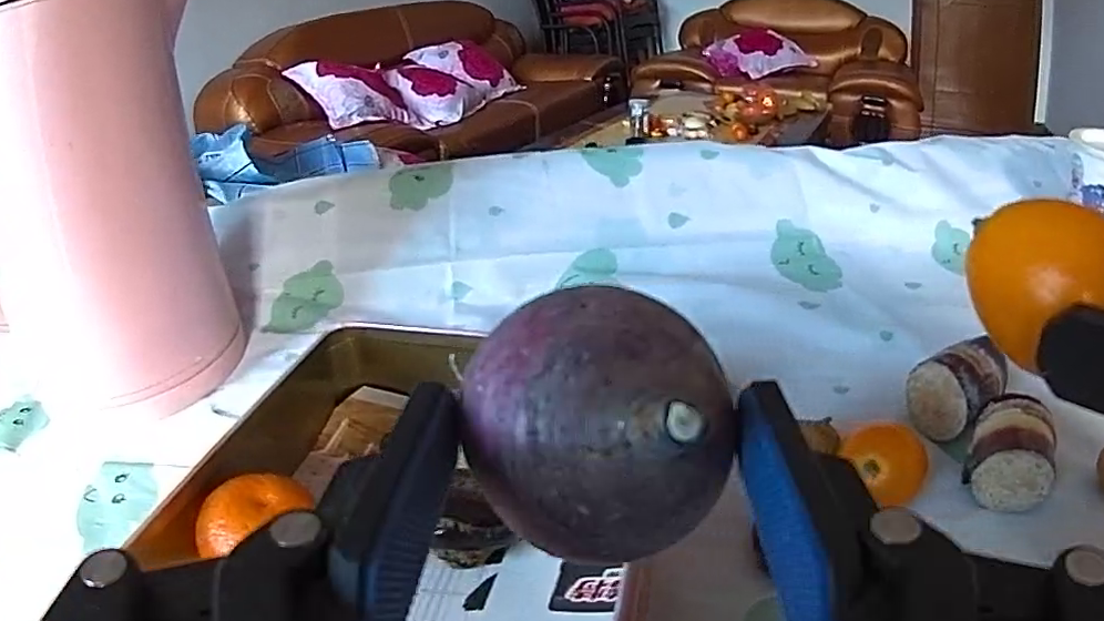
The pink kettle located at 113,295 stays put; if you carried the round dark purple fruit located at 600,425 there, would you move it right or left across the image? Left.
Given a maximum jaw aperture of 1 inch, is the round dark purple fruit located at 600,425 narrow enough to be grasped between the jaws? No.
